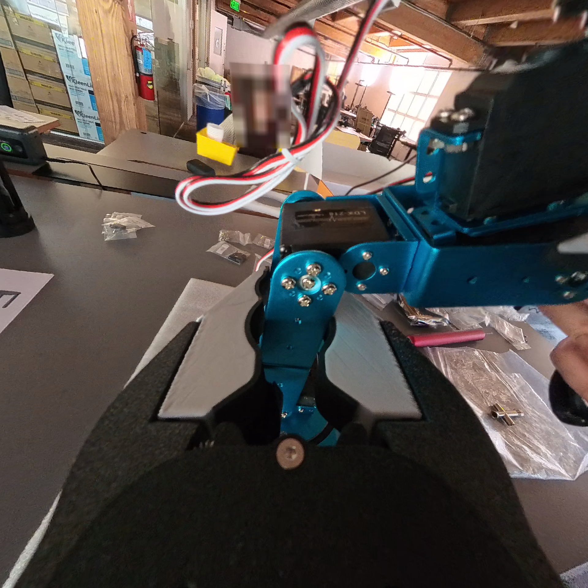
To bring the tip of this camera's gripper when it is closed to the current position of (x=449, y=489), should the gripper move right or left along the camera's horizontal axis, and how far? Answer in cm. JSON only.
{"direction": "right", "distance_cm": 2.9}

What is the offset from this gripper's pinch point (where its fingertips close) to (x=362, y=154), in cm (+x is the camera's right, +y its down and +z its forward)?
(24.1, -47.3, 71.1)

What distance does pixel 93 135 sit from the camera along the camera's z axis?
3282 millimetres

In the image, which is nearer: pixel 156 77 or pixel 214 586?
pixel 214 586

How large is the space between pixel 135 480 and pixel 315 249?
0.256 ft

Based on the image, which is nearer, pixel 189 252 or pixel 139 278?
pixel 139 278

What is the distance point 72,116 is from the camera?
122.89 inches

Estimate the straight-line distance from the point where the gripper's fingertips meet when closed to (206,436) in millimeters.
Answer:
106

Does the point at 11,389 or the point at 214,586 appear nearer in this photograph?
the point at 214,586

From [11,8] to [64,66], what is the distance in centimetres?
49.9

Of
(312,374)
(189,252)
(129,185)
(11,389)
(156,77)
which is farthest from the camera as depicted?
(156,77)

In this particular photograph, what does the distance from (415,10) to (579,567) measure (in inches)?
298.66

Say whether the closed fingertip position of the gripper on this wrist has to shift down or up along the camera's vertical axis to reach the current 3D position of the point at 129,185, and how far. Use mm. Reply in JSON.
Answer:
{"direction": "up", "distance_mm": 205}

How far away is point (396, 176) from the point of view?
81.6 centimetres

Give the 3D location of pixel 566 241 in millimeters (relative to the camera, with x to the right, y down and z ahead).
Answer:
(77, -15, 70)

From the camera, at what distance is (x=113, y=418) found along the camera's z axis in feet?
0.20

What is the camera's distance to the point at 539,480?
263 millimetres

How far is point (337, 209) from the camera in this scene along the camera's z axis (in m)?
0.10

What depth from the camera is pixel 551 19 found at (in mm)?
4181

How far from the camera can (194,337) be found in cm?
8.6

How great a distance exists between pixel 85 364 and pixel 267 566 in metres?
0.27

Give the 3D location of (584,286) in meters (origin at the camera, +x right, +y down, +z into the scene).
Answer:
(0.100, -0.003, 0.085)

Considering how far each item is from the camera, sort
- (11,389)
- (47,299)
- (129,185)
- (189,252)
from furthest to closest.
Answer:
(129,185) → (189,252) → (47,299) → (11,389)

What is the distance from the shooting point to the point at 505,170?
72 mm

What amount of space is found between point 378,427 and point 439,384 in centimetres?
2.3

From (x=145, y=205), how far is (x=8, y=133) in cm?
23.5

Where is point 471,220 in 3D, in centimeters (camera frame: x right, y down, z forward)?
(5.7, -2.3, 7.9)
